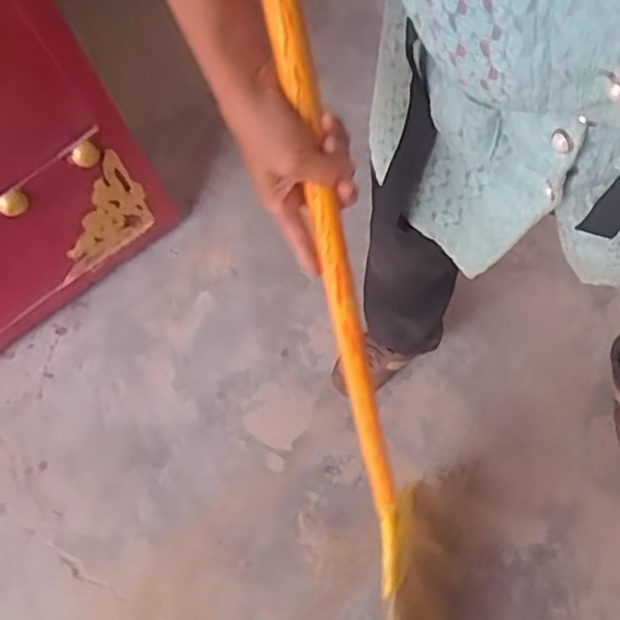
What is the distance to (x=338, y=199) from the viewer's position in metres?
0.526

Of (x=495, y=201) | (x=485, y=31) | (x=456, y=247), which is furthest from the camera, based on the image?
(x=456, y=247)

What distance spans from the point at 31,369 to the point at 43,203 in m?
0.327

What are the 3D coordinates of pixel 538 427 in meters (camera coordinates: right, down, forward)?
(0.408, 0.210, 1.087)

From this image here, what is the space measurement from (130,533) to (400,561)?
0.546 m

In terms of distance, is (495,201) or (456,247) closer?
(495,201)

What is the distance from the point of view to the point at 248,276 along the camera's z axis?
133.0 centimetres

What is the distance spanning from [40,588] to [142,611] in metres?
0.190

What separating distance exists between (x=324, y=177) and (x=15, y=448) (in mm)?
1013

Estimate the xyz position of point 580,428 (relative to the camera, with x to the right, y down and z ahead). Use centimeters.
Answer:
(48.1, 21.1, 107.3)

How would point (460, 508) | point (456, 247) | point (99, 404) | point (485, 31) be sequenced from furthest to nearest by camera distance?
point (99, 404), point (460, 508), point (456, 247), point (485, 31)

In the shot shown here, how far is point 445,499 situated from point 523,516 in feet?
0.443

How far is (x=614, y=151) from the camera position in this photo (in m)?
0.439

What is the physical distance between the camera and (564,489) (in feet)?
3.367

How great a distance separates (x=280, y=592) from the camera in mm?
1055

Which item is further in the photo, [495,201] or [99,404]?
[99,404]

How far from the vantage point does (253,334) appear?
1.274 metres

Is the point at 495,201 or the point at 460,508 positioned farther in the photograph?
the point at 460,508

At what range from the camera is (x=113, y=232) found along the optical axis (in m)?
1.333

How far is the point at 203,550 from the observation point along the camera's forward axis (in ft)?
3.634

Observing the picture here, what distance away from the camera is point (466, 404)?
1124 millimetres

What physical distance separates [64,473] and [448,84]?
99.6cm

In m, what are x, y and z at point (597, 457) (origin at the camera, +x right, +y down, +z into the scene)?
(0.503, 0.257, 1.042)
